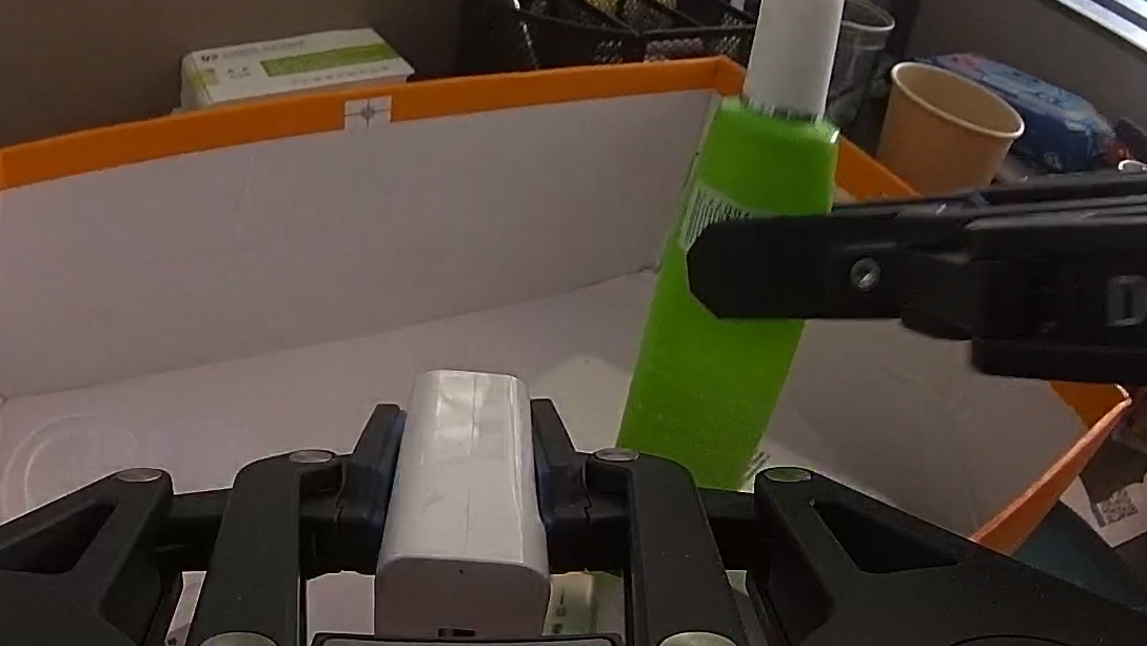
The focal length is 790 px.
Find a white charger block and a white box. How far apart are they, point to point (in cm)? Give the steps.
White charger block: at (459, 566), depth ≈ 8.4 cm
White box: at (313, 62), depth ≈ 33.8 cm
Difference across the image ≈ 13.2 cm
Depth difference = 33.8 - 8.4 = 25.4 cm
Total distance = √(difference across the image² + depth difference²) = √(13.2² + 25.4²) = 28.6 cm
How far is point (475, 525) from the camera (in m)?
0.090
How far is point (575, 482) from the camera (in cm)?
9.9
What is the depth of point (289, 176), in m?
0.241
